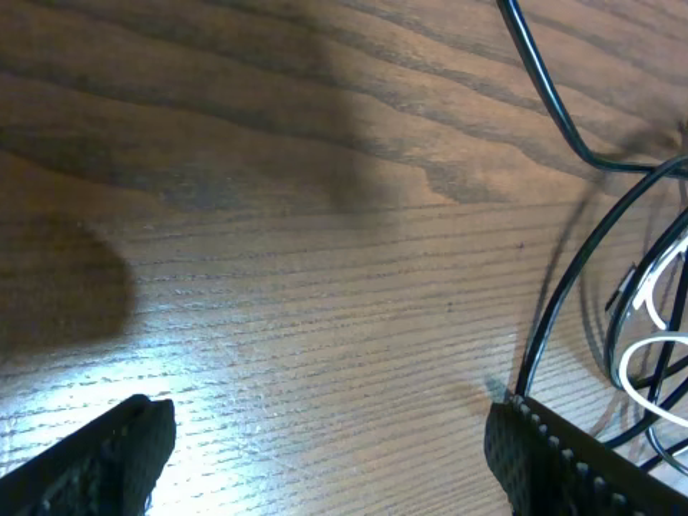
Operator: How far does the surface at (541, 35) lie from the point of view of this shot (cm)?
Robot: Roughly 16.1 cm.
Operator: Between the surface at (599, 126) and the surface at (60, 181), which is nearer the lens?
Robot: The surface at (60, 181).
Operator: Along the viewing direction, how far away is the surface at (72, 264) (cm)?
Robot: Roughly 10.1 cm.
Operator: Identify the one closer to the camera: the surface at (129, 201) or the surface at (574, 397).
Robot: The surface at (129, 201).
